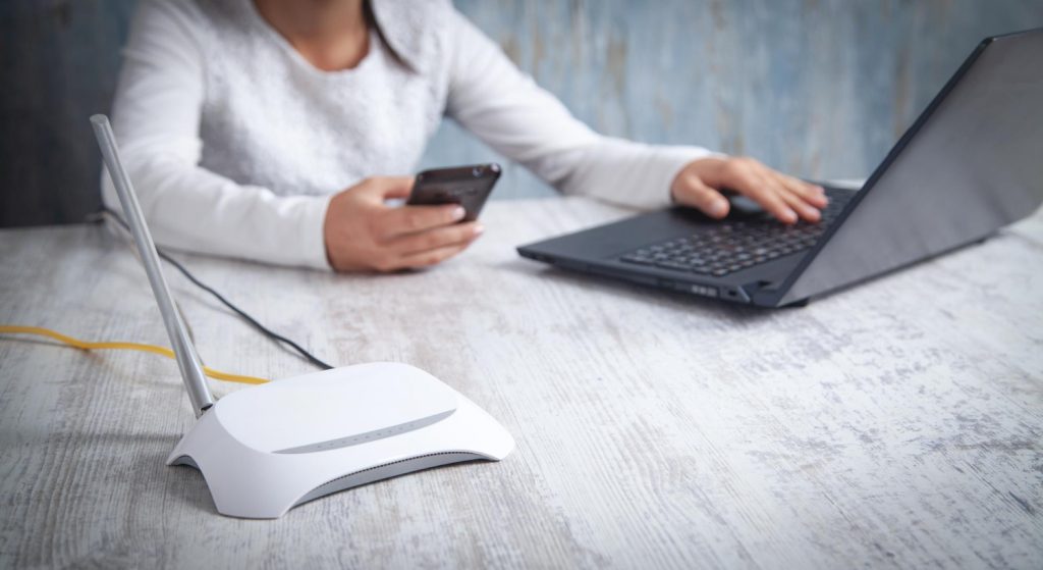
Measured across, the router antenna comes to 1 cm.
The larger object between the router antenna and the white router at pixel (307, 412) turns out to be the white router.
Between the router antenna and the laptop keyboard, the one that comes first in depth is the router antenna.
